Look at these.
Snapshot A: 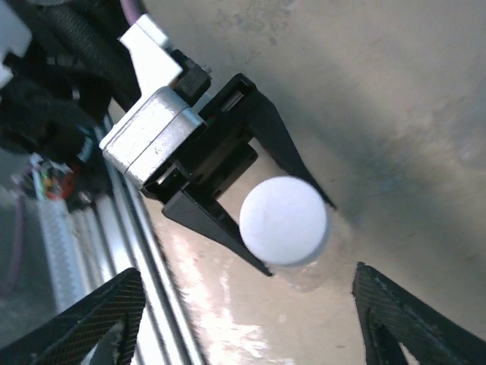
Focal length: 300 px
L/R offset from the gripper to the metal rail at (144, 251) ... left by 12.8 centimeters
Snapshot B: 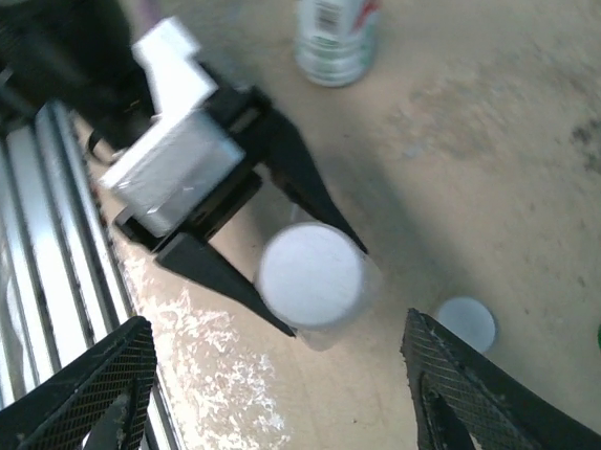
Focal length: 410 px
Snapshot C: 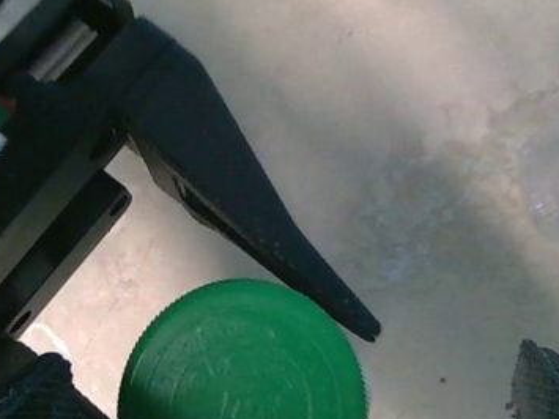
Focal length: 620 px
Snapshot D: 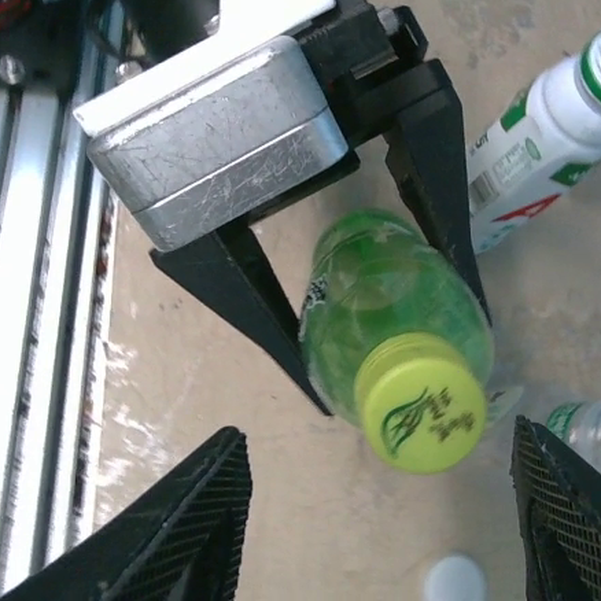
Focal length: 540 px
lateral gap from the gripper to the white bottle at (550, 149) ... right by 8.5 centimeters
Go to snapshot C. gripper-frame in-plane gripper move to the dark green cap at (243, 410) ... left by 0.8 centimeters, down by 0.4 centimeters
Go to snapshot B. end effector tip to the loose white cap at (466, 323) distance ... 23.8 centimeters
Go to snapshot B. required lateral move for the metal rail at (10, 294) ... left
